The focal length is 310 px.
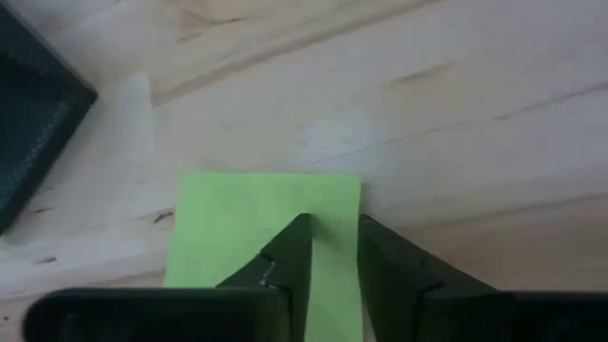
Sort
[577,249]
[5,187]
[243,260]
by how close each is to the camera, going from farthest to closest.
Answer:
[5,187], [243,260], [577,249]

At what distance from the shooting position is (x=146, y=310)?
35mm

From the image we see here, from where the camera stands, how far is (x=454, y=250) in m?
0.099

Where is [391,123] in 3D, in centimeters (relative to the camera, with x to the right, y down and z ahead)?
(3.0, -1.7, 10.9)

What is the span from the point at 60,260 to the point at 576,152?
21.6 cm

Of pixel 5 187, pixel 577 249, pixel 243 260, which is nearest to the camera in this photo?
pixel 577 249

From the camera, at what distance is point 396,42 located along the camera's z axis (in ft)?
0.364

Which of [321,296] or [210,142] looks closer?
[321,296]

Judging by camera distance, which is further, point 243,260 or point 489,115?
point 243,260

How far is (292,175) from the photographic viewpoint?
0.118m

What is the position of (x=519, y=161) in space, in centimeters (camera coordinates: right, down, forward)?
(6.7, -0.3, 9.6)

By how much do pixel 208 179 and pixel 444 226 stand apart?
92 mm

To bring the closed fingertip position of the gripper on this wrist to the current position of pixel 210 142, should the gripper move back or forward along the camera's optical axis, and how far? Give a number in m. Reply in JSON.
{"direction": "forward", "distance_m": 0.022}

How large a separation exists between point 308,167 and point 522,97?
74 mm

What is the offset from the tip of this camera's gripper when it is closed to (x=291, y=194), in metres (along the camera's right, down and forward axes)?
(-0.016, -0.010, 0.007)

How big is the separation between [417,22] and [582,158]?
0.067 meters

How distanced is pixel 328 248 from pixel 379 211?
22 mm

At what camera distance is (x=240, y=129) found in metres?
0.127

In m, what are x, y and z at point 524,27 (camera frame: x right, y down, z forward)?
(0.071, -0.047, 0.099)

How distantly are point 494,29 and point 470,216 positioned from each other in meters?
0.062

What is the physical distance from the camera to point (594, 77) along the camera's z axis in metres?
0.092

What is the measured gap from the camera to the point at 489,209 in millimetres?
97

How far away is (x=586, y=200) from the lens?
0.294ft

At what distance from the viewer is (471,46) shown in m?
0.103

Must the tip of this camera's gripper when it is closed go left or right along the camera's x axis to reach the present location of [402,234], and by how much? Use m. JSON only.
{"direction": "right", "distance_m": 0.022}

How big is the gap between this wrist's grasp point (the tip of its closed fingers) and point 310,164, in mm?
24
